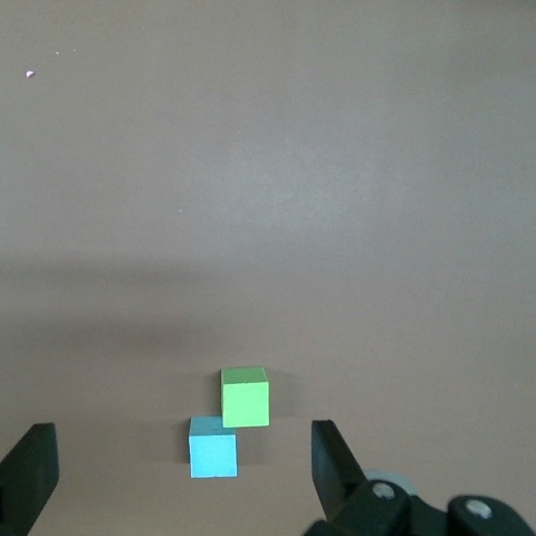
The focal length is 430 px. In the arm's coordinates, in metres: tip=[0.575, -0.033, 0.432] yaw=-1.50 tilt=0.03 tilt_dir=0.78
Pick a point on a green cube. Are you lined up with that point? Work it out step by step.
Green cube: at (245, 385)
Spot straight below the gripper: (208, 282)
Gap right in the picture ~ 0.047 m
Gap up in the picture ~ -0.128 m
Picture right, in the arm's axes = (cos(yaw), sin(yaw)) = (cos(-1.50), sin(-1.50)) = (0.071, -0.997)
Picture up, in the arm's axes = (-sin(yaw), cos(yaw)) = (0.997, 0.071)
Move = gap right * picture right + gap up * picture up = 0.047 * (0.071, -0.997) + (-0.128) * (0.997, 0.071) = (-0.124, -0.056) m
Goal = tip + move = (0.575, -0.033) + (-0.124, -0.056) = (0.451, -0.089) m
Length of the move = sqrt((-0.124)**2 + (-0.056)**2) = 0.136 m
Lined up (within 0.02 m)? 0.136 >= 0.02, so no
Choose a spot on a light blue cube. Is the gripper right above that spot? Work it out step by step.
Light blue cube: at (212, 441)
Spot straight below the gripper: (208, 282)
Gap right in the picture ~ 0.004 m
Gap up in the picture ~ -0.204 m
Picture right, in the arm's axes = (cos(yaw), sin(yaw)) = (cos(-1.50), sin(-1.50)) = (0.071, -0.997)
Picture up, in the arm's axes = (-sin(yaw), cos(yaw)) = (0.997, 0.071)
Move = gap right * picture right + gap up * picture up = 0.004 * (0.071, -0.997) + (-0.204) * (0.997, 0.071) = (-0.203, -0.018) m
Goal = tip + move = (0.575, -0.033) + (-0.203, -0.018) = (0.372, -0.051) m
Length of the move = sqrt((-0.203)**2 + (-0.018)**2) = 0.204 m
Lined up (within 0.02 m)? 0.204 >= 0.02, so no
